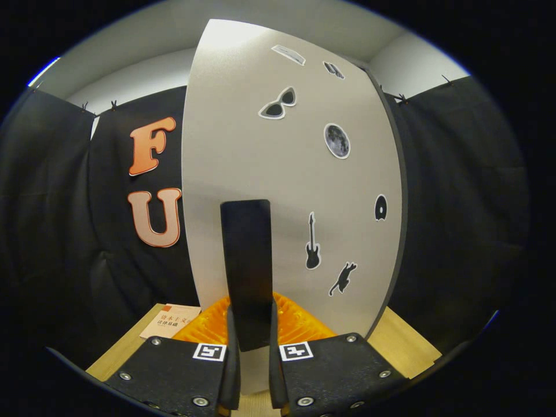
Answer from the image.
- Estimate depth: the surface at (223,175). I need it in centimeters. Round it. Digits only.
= 13
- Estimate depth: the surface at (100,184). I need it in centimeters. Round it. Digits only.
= 57
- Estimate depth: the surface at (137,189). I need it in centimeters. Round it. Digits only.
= 60
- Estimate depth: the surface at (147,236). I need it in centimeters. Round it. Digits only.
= 61
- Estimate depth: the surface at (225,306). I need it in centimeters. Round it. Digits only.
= 12
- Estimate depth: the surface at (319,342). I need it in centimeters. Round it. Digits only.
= 7
